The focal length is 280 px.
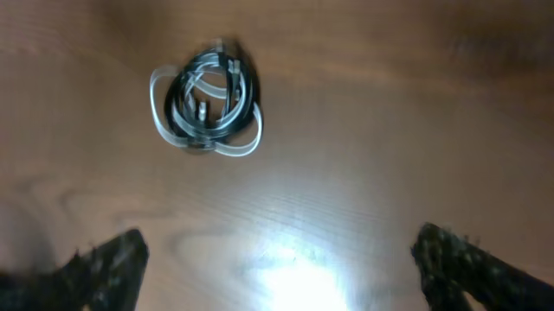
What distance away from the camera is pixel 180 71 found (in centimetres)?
32.5

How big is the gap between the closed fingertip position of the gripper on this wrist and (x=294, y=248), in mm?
217

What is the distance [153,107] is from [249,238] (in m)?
0.205

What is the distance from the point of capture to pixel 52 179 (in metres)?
0.435

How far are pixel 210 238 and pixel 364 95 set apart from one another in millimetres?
238

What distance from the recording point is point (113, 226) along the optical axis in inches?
15.50

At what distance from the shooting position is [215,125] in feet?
1.022

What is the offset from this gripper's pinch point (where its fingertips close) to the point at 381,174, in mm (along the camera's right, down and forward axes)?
(102, -15, 173)

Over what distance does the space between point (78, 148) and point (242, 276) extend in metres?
0.306

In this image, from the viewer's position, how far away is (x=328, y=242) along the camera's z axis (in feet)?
0.945

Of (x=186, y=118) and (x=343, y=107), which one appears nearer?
(x=343, y=107)

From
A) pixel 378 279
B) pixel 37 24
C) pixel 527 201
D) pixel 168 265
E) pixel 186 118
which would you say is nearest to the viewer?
pixel 527 201

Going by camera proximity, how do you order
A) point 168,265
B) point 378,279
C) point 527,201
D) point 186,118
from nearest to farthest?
point 527,201
point 378,279
point 186,118
point 168,265

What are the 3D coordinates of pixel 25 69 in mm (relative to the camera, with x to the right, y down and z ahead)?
(-399, -136, 446)

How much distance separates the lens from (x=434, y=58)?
0.248 m

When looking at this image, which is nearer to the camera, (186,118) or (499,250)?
(499,250)

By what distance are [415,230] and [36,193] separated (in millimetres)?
551

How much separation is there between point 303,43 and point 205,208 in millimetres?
218

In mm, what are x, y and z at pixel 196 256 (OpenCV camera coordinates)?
(-96, 126, 346)

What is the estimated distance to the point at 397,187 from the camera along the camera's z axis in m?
0.263

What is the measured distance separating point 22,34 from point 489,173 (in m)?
0.654

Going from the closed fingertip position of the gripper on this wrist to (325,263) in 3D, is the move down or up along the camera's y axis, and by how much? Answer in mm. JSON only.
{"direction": "down", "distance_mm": 79}

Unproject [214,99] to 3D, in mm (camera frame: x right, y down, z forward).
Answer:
(-70, -64, 327)

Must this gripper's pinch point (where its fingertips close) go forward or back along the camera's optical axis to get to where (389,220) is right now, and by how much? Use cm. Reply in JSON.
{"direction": "forward", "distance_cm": 17.2}

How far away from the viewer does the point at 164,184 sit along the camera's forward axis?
0.358 m

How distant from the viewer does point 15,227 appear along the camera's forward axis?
474 mm

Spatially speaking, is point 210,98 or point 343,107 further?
point 210,98
